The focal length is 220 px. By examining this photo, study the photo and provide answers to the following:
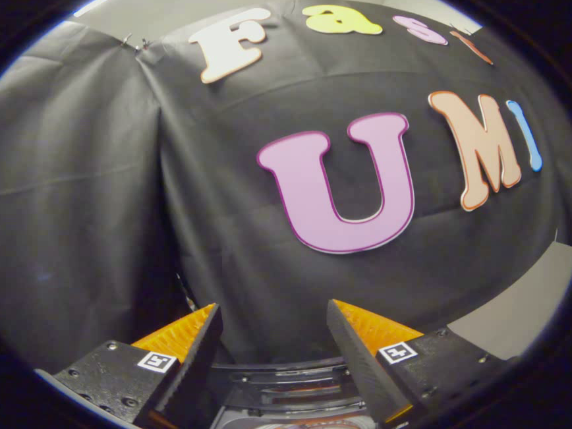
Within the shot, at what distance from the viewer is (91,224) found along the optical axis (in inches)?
8.50

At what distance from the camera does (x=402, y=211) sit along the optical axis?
0.399 metres

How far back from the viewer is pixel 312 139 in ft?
1.316

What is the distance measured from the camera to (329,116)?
38.6 cm

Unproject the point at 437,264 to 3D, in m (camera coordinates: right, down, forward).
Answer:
(0.359, 0.132, 0.403)

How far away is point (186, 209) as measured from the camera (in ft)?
1.309

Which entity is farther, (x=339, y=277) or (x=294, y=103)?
(x=339, y=277)

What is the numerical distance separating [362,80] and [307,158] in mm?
246

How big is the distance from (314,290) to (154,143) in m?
0.513

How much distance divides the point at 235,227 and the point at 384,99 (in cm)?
45.3

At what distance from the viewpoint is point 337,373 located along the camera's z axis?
0.631 feet

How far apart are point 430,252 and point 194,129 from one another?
62.5cm

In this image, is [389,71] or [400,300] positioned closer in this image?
[389,71]

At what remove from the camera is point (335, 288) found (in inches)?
18.01

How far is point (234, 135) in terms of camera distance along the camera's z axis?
43.2 cm

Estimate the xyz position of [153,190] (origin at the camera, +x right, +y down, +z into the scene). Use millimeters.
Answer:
(-246, -54, 349)

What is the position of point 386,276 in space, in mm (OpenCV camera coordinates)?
(229, 159, 434)

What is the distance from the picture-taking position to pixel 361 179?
1.336ft

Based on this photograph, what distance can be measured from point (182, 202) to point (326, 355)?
58.9cm

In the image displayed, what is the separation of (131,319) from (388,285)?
0.513 metres
